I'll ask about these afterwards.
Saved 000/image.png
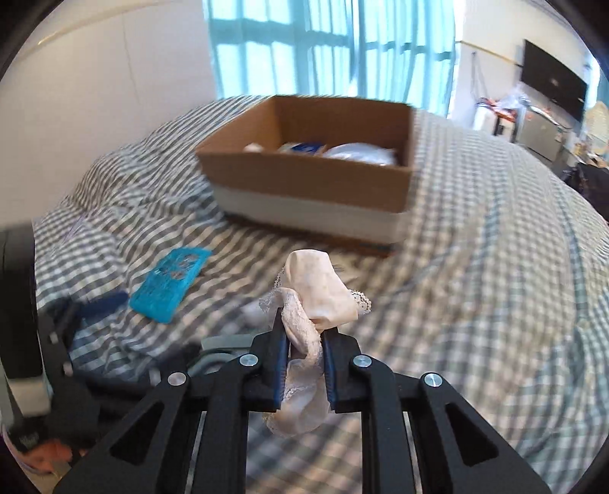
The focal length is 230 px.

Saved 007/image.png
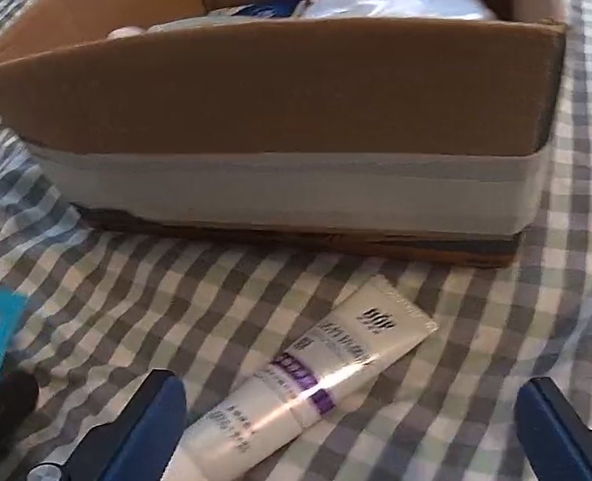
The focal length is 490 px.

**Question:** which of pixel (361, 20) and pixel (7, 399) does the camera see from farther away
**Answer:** Pixel (7, 399)

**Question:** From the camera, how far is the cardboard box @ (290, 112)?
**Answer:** 13.7 cm

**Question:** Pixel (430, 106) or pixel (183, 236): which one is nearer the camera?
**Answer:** Pixel (430, 106)

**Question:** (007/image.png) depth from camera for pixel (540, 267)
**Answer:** 17.4 cm

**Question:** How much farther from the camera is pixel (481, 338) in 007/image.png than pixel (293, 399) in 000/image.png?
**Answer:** 7.7 cm

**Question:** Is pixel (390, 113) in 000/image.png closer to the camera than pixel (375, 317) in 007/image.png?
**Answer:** No

